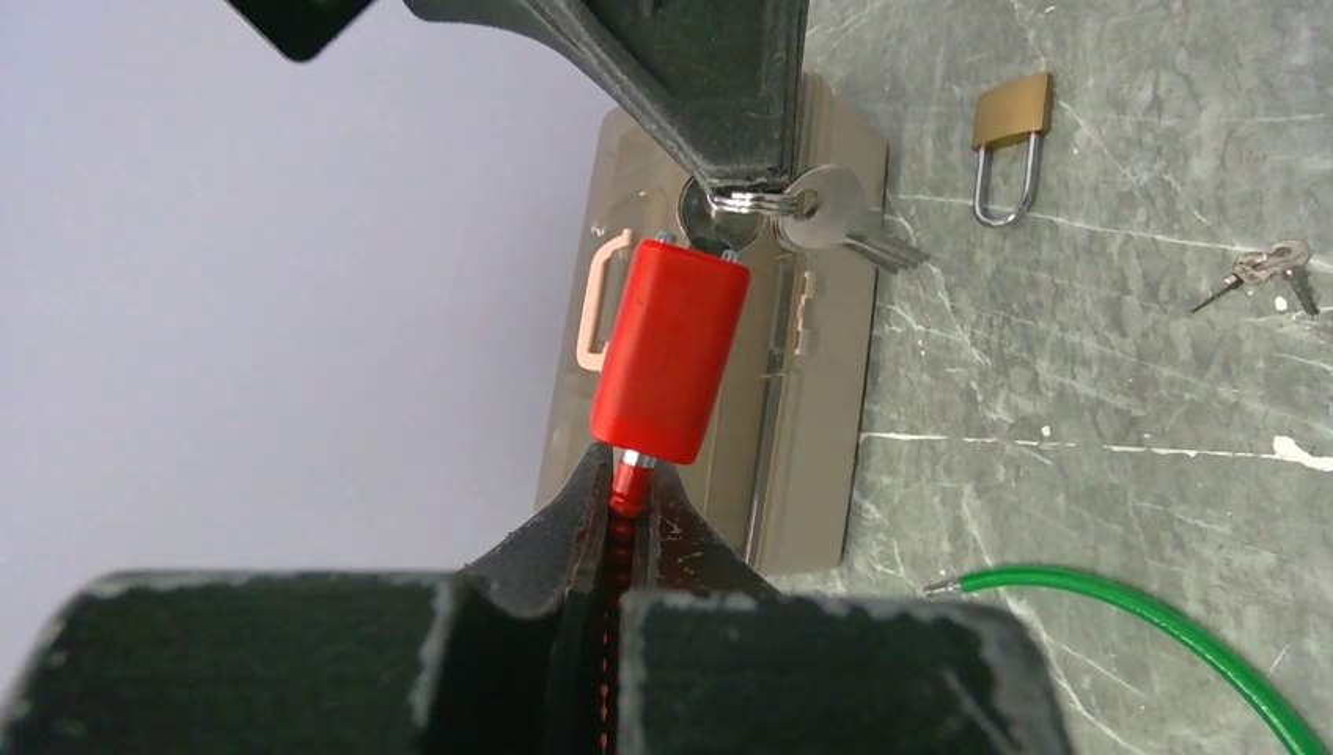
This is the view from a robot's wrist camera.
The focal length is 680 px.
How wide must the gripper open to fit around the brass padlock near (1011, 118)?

Best guess: 0.052 m.

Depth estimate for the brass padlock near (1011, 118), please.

The camera is 0.515 m from the brass padlock near (1011, 118).

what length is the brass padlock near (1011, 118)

Looks like 0.110 m.

